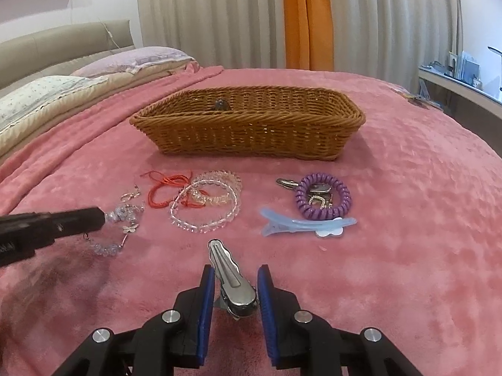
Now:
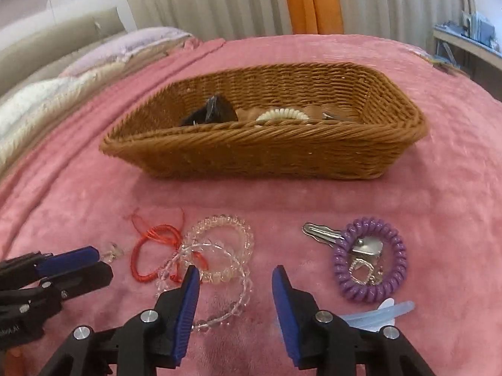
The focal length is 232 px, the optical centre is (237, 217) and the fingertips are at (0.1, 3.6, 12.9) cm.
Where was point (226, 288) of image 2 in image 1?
[222, 206]
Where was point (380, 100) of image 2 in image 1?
[339, 112]
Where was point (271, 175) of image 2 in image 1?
[255, 154]
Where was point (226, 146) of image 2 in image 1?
[228, 127]
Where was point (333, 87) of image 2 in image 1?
[308, 106]
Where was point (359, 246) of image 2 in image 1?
[314, 188]
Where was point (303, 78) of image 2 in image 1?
[286, 98]
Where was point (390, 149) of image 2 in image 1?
[338, 132]
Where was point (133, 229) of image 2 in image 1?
[149, 181]
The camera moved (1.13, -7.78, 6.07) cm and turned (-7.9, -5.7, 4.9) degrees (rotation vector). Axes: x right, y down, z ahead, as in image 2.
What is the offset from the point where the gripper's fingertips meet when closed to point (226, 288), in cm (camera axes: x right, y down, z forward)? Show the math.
Match in image 1: (222, 206)
Lens distortion: small
Without the rotation = (222, 206) rotated by (7.9, 5.7, -4.9) degrees = (243, 174)
Parallax in y = 174 - 288 = -114 px
Pixels from centre = 174 - 217 = -43 px
Depth = (focal length * move down - pixels from centre * move ahead) / parallax = (232 * (-7.78) - (-43) * 6.07) / (-114) = (-1804.96 - (-261.01)) / (-114) = -1543.95 / (-114) = 13.5 cm
Right of the camera = (x - centre x) * depth / focal length = (226 - 237) * 13.5 / 232 = -0.6 cm
Down from the camera = (y - centre y) * depth / focal length = (288 - 217) * 13.5 / 232 = 4.1 cm
From the fingertips = (right, down, depth) - fingertips = (-0.6, 4.1, 13.5) - (0.1, 3.6, 12.9) = (-0.7, 0.5, 0.6) cm
Between the fingers? yes
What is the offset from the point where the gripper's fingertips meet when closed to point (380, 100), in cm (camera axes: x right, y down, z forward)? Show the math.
Match in image 1: (339, 112)
Lens distortion: large, but it mostly cancels out here
Without the rotation = (339, 112) rotated by (7.9, 5.7, -4.9) degrees = (366, 53)
Parallax in y = 53 - 100 = -47 px
Pixels from centre = 53 - 217 = -164 px
Depth = (focal length * move down - pixels from centre * move ahead) / parallax = (232 * (-7.78) - (-164) * 6.07) / (-47) = (-1804.96 - (-995.48)) / (-47) = -809.48 / (-47) = 17.2 cm
Right of the camera ≈ 14.0 cm
Down from the camera ≈ -11.5 cm
From the fingertips = (right, down, depth) - fingertips = (14.0, -11.5, 17.2) - (0.1, 3.6, 12.9) = (13.9, -15.1, 4.3) cm
Between the fingers? no
